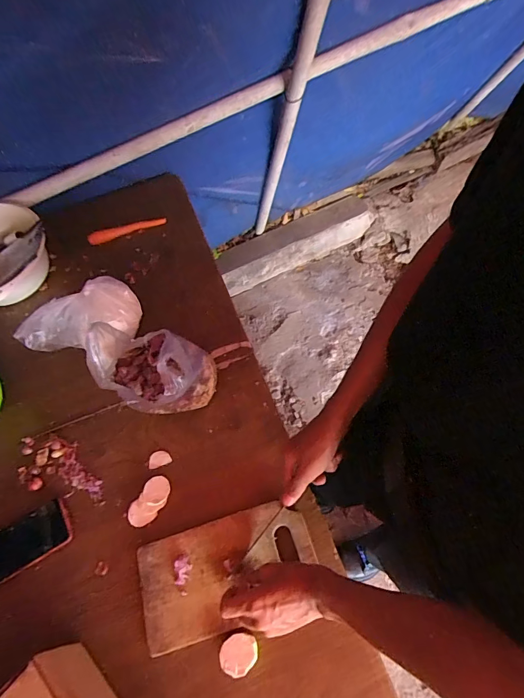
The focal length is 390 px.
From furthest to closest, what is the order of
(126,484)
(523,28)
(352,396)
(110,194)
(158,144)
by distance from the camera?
(523,28)
(110,194)
(158,144)
(126,484)
(352,396)

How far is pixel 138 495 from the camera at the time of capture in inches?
24.91

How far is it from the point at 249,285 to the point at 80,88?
3.558ft

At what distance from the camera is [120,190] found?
3.470 feet

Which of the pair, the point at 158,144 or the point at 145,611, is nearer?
the point at 145,611

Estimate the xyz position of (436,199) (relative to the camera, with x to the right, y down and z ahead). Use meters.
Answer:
(0.821, -0.701, 1.820)

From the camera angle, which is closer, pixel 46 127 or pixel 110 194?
pixel 46 127

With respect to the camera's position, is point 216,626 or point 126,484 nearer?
point 216,626

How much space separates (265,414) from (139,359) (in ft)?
0.792

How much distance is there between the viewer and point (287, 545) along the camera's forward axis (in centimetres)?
55.8

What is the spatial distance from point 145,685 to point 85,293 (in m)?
0.584

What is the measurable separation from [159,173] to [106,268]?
32.7 cm

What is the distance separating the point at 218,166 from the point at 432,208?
115.4cm

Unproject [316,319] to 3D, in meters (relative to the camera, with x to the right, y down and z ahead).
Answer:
(0.233, -0.126, 1.670)

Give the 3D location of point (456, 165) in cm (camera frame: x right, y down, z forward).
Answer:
(91.8, -86.6, 183.2)

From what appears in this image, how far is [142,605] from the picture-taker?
546 millimetres

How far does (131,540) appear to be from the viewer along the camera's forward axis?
595 mm

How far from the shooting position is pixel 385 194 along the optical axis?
1831 mm

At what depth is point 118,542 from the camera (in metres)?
0.598

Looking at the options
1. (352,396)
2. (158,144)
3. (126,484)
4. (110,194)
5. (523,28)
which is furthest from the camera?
(523,28)

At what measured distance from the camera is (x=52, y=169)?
90.5cm

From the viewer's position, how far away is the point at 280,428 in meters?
0.666

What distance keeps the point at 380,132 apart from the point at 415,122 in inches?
6.34
